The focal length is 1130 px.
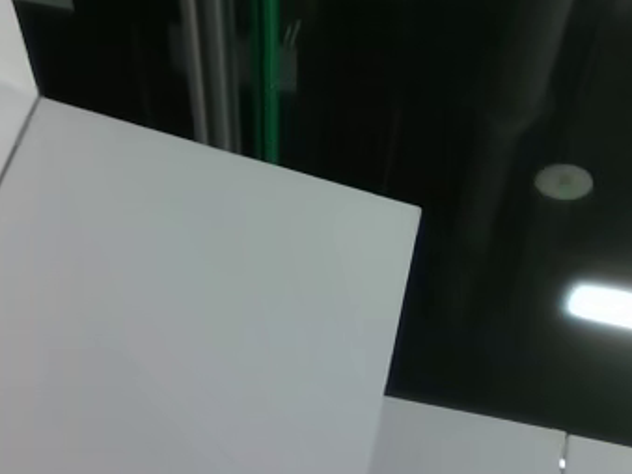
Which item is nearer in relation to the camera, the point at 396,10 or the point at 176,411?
the point at 176,411

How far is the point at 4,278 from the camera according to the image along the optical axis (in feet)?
3.165

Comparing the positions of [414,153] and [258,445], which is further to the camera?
[414,153]

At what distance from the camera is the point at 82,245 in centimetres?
99.2

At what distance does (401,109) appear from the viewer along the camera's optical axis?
3383 mm

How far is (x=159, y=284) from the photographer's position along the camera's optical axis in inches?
38.92

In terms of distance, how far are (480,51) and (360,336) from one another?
7.331 ft

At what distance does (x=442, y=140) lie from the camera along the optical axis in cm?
347.2

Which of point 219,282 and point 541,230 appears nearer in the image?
point 219,282

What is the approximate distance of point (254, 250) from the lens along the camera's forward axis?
102.2 cm

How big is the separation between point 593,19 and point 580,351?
1694mm

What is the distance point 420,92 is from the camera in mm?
3305

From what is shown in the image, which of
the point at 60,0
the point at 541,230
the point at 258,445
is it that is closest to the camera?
the point at 258,445

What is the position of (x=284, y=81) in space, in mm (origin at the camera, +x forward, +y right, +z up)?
(3155, -88, 434)

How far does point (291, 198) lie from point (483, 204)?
2.634 metres

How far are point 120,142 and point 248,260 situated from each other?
16.3 cm

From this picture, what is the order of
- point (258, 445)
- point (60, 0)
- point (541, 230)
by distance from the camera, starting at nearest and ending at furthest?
1. point (258, 445)
2. point (60, 0)
3. point (541, 230)

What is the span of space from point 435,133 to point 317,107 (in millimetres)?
368

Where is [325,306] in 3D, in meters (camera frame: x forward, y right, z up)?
(1.010, 0.008, -0.062)

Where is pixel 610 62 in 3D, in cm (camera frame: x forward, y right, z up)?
(309.0, 80.9, 48.0)

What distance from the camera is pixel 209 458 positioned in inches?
36.35

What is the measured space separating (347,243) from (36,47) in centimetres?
227.7

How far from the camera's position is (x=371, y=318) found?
3.331 ft
